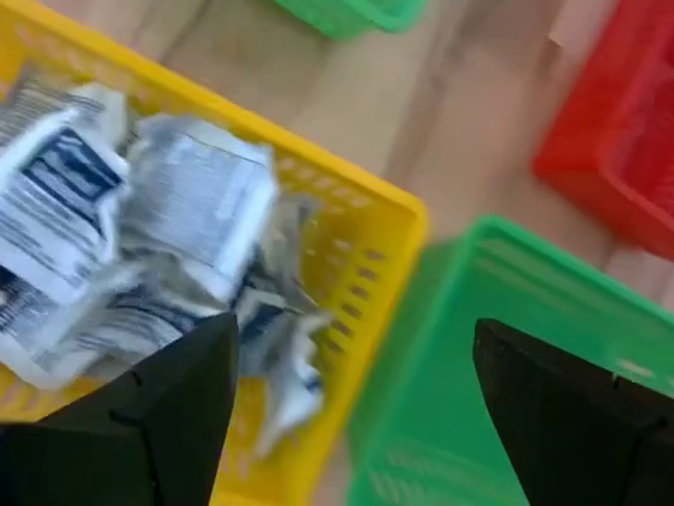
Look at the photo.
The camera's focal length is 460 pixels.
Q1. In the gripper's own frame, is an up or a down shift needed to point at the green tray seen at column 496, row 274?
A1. down

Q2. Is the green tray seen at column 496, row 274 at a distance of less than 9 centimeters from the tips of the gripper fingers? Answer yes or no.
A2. no

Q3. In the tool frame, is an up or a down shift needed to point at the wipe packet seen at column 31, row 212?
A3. up

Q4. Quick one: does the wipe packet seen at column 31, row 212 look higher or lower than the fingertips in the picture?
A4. higher

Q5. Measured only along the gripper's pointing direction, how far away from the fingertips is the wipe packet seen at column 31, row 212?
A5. 2.5 centimeters

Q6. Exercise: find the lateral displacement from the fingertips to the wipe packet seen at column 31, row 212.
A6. 9.0 centimeters left

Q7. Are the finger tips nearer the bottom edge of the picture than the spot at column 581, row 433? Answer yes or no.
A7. no

